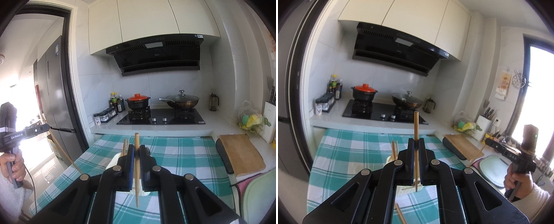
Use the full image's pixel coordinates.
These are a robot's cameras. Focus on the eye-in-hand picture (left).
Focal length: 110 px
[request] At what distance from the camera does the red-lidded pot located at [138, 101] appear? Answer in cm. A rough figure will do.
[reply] 96 centimetres
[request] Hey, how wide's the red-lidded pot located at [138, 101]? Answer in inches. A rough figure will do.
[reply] 5 inches
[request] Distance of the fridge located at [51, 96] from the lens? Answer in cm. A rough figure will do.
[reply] 94 centimetres
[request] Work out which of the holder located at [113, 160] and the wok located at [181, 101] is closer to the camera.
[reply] the holder
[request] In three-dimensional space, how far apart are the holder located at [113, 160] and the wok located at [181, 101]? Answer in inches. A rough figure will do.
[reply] 26 inches
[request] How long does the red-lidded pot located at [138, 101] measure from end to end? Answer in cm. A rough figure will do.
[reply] 20 centimetres
